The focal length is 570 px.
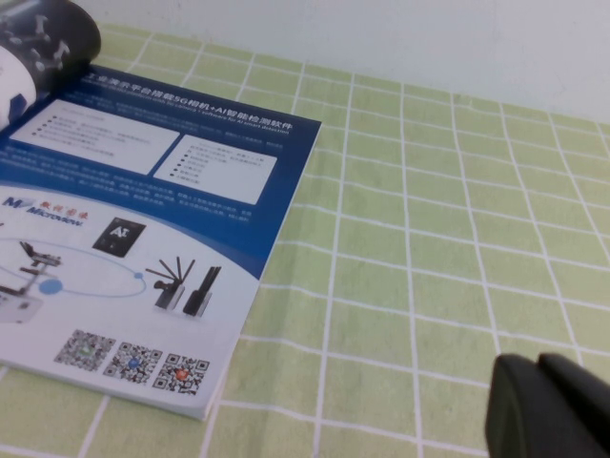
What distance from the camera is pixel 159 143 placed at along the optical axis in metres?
0.416

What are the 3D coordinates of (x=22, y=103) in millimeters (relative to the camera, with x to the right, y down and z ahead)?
(-190, -97, 396)

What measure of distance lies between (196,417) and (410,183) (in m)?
0.253

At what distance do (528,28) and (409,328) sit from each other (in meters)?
0.345

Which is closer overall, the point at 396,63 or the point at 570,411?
the point at 570,411

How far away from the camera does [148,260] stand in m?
0.325

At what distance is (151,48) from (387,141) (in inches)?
9.35

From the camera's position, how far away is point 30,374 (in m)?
0.261

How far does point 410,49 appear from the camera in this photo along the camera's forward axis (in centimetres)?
54.5

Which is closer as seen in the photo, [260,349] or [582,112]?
[260,349]

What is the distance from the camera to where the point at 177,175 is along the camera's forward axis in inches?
15.43

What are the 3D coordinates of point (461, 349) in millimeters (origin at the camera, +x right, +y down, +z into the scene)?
(89, 58, 316)

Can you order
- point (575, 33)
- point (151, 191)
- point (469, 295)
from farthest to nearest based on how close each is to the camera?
point (575, 33)
point (151, 191)
point (469, 295)

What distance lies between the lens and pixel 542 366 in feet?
0.325

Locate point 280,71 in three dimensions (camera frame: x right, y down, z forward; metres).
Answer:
(-0.018, -0.164, 0.543)

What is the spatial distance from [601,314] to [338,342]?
0.572 ft

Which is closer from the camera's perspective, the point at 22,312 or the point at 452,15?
the point at 22,312

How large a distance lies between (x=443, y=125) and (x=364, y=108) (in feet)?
0.238

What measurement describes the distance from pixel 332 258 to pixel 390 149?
0.503 feet

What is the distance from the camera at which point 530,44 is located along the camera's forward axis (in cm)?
52.9

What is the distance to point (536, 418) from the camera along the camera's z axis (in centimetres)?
8.6

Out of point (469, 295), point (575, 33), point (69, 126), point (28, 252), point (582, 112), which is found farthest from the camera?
point (582, 112)

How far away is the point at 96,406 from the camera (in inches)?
10.02
